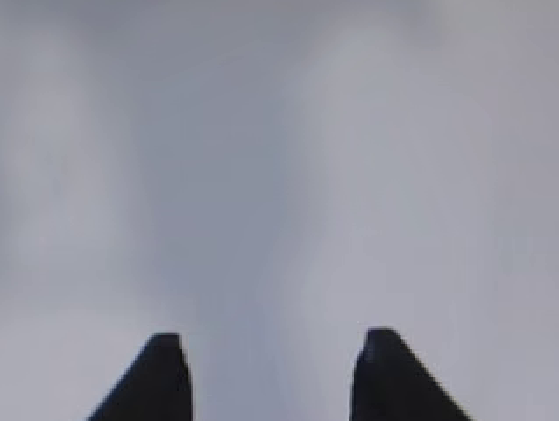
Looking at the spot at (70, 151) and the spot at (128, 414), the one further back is the spot at (70, 151).
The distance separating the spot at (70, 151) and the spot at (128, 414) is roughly 25.5 cm.
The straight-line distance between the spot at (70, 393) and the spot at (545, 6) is 25.1 cm.
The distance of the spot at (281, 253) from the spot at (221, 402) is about 6.4 cm.
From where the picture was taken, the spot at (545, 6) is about 36.1 cm away.
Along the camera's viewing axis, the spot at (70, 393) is 34.2 cm out.
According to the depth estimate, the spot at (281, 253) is 35.1 cm from the camera.
